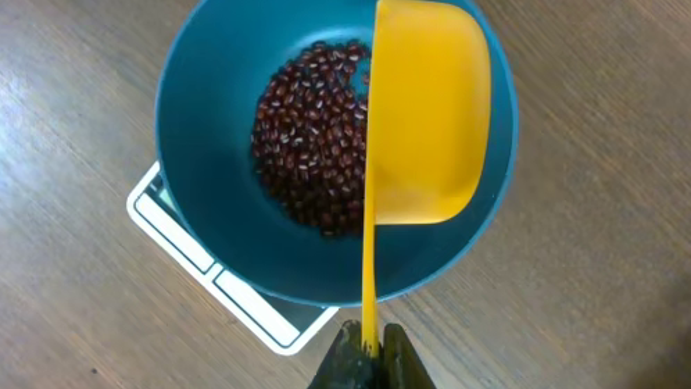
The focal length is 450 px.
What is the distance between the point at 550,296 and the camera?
302mm

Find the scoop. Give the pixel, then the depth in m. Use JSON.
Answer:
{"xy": [428, 106], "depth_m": 0.110}

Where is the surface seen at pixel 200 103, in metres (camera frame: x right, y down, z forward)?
(-0.074, -0.047, 0.236)

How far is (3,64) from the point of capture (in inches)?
13.11

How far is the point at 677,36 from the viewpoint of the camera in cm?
28.5

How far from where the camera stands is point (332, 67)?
0.868 ft

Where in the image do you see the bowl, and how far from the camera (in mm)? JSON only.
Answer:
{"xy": [203, 84], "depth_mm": 234}

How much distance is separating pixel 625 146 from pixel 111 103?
358mm

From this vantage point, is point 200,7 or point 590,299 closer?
point 200,7

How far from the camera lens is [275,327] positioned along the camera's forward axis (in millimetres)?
305

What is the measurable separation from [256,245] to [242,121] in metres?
0.07

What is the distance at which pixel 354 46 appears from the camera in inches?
10.33

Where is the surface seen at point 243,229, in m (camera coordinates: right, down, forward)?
(-0.054, 0.019, 0.244)

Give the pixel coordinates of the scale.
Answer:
(167, 221)

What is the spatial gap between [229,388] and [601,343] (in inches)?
10.29

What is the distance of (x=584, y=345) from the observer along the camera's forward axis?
301mm

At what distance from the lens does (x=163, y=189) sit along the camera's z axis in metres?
0.31

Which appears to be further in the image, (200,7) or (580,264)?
(580,264)

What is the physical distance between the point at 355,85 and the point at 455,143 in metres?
0.16

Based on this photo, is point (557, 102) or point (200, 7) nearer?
point (200, 7)
